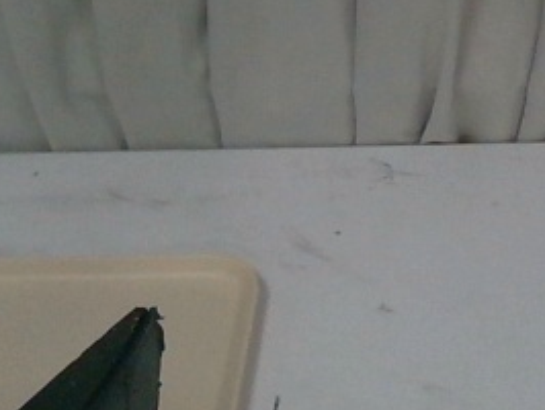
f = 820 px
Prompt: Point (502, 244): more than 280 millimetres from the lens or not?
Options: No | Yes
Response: Yes

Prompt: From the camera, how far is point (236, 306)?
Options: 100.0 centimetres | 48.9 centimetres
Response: 48.9 centimetres

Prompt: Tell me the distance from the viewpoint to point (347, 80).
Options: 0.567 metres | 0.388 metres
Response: 0.567 metres

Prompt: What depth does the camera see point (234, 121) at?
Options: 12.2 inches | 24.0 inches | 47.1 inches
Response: 24.0 inches

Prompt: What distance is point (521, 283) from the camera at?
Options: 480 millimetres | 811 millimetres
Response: 480 millimetres

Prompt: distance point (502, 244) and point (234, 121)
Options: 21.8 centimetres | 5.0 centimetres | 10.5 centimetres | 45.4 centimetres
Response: 21.8 centimetres

